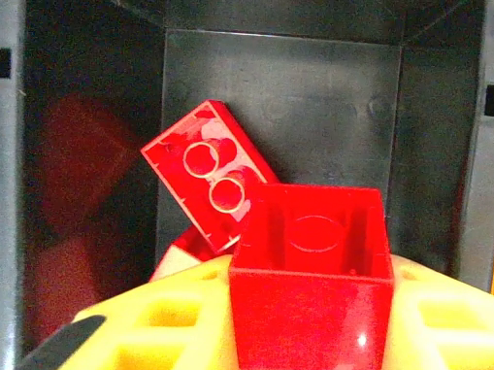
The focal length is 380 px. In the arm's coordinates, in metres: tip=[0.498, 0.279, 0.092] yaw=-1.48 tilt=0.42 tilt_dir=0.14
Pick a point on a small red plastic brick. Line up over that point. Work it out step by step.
Small red plastic brick: pixel (312, 290)
Spot straight below the gripper: (310, 276)
Gap right in the image ≈ 0.001 m
Gap up in the image ≈ 0.007 m (as if seen from straight overhead; perspective puts the point's pixel below the landing spot)
Image right, in the arm's axes = (cos(yaw), sin(yaw)) = (cos(-1.48), sin(-1.48)) = (0.091, -0.996)
Image up, in the arm's axes = (-sin(yaw), cos(yaw)) = (0.996, 0.091)
Move = gap right × image right + gap up × image up = 0.001 × (0.091, -0.996) + 0.007 × (0.996, 0.091) = (0.007, 0.000) m
Target = tip + move = (0.498, 0.279) + (0.007, 0.000) = (0.505, 0.279) m
Length of the move = √(0.007² + 0.000²) = 0.007 m
Already lined up (within 0.02 m)? 0.007 < 0.02, so yes
